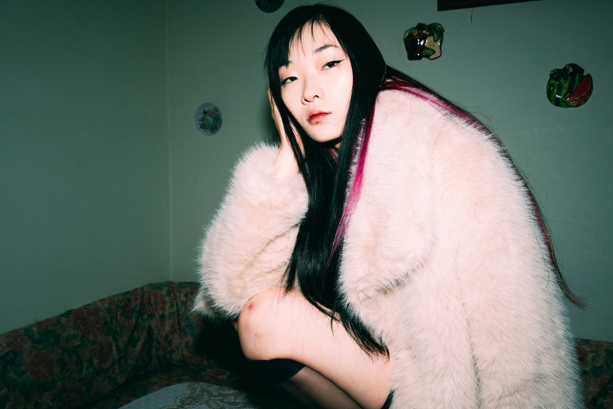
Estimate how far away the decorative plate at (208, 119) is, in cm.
174.7
